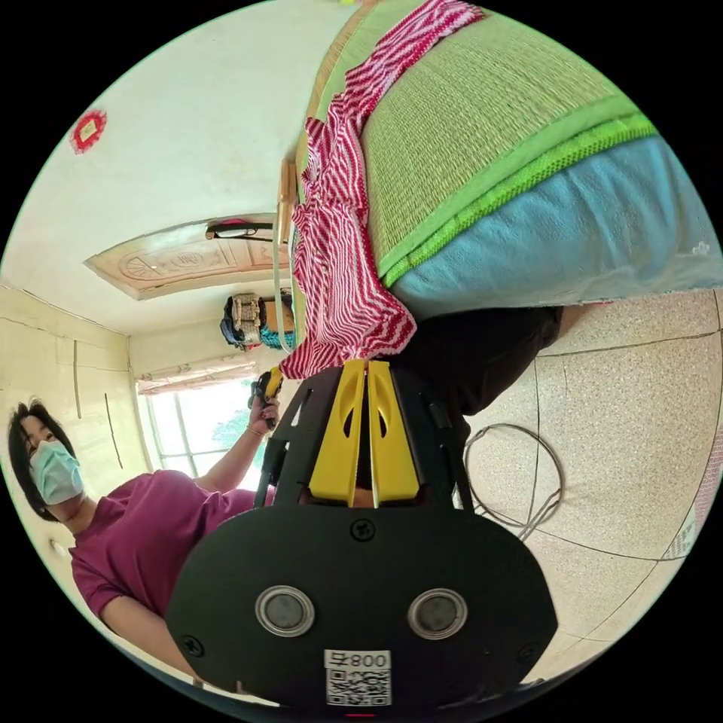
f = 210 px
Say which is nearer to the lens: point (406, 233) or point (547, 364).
point (406, 233)
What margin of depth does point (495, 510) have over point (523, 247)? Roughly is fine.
approx. 666 mm
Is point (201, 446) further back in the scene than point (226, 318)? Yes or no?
yes
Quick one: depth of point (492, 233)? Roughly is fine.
approx. 118 mm
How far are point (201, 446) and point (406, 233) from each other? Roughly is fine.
approx. 4984 mm
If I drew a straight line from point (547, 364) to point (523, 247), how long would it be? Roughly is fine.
approx. 703 mm
